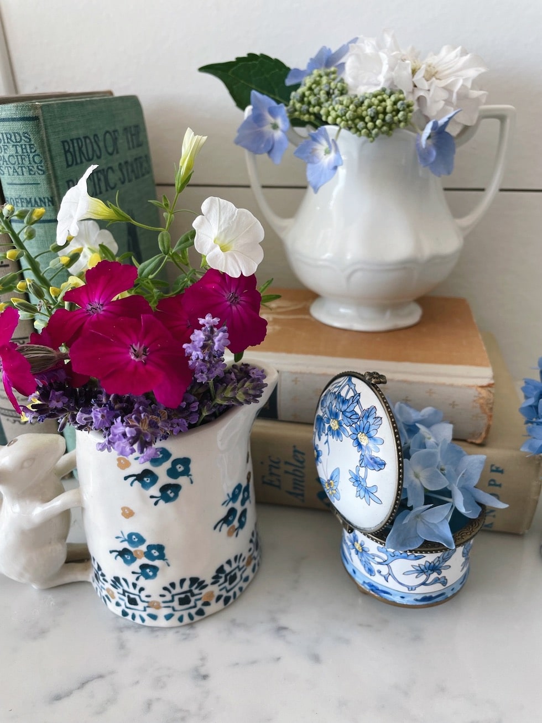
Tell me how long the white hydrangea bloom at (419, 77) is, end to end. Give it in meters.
0.075 metres
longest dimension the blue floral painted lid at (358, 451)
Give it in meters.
0.074 metres
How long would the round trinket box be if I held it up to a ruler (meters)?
0.114 metres
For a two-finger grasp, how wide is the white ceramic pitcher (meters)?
0.161 metres
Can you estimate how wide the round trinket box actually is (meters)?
0.069 metres
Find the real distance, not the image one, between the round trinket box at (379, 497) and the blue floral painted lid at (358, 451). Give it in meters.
0.023 metres
